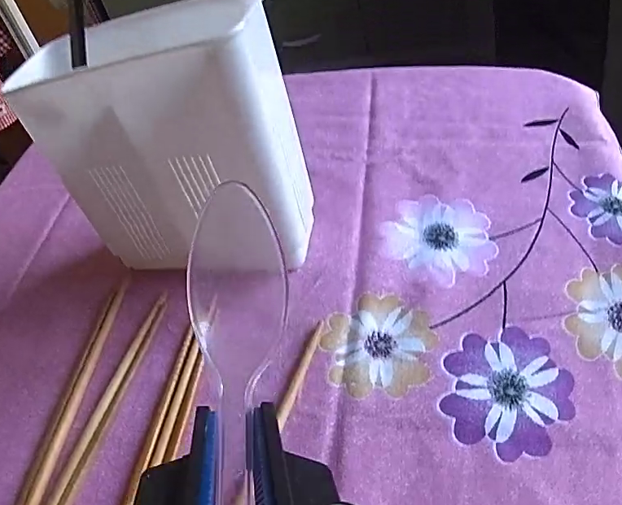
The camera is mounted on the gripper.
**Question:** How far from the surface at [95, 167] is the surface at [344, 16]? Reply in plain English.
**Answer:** In the real scene, the surface at [344, 16] and the surface at [95, 167] are separated by 66.0 inches, point to point.

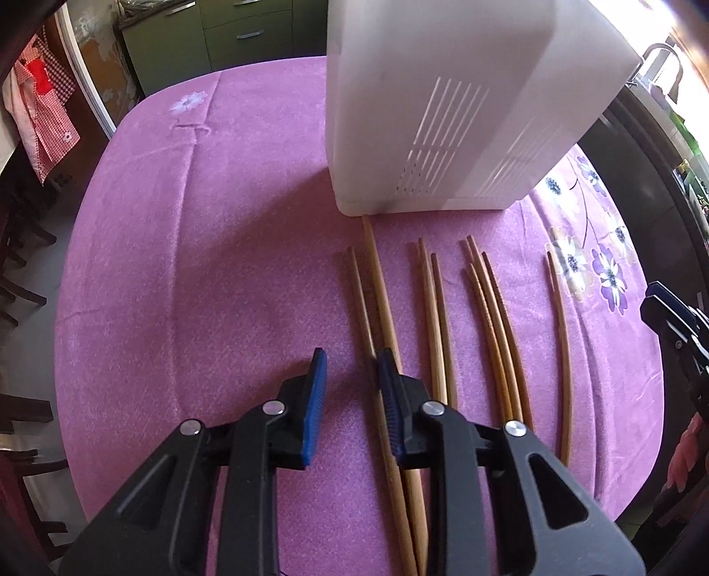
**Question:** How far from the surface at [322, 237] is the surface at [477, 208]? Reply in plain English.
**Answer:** In the real scene, the surface at [477, 208] and the surface at [322, 237] are separated by 4.2 inches, point to point.

